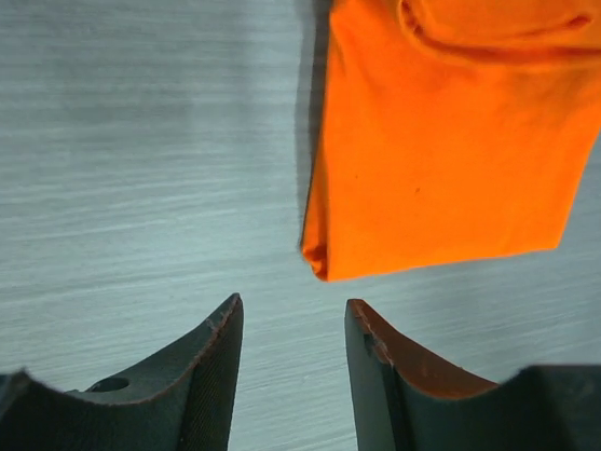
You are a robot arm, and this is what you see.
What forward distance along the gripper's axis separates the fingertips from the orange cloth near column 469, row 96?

around 13.4 cm

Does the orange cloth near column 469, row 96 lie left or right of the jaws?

right

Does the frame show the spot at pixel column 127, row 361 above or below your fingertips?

below

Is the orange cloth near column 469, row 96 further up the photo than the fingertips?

yes

